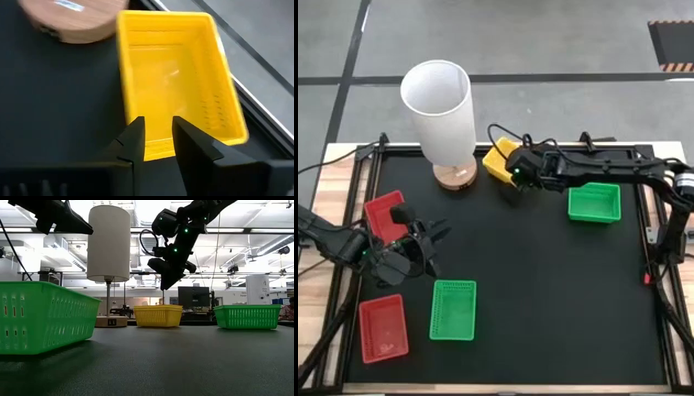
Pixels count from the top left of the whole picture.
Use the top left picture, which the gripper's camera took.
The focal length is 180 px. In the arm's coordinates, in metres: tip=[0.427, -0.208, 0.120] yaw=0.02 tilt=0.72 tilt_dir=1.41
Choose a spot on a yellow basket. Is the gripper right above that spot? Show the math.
Yellow basket: pixel (174, 80)
Going straight down, the gripper lands at: (138, 144)
Error right in the picture ≈ 0.050 m
Error up in the picture ≈ 0.090 m
Picture right, in the arm's axes = (cos(yaw), sin(yaw)) = (cos(0.02), sin(0.02)) = (1.000, 0.020)
Picture up, in the arm's axes = (-sin(yaw), cos(yaw)) = (-0.020, 1.000)
Move = error right · picture right + error up · picture up = 0.050 · (1.000, 0.020) + 0.090 · (-0.020, 1.000) = (0.048, 0.091) m
Target = tip + move = (0.427, -0.208) + (0.048, 0.091) = (0.475, -0.117) m
Length of the move = √(0.048² + 0.091²) = 0.103 m
Lined up (within 0.02 m)? 0.103 ≥ 0.02, so no
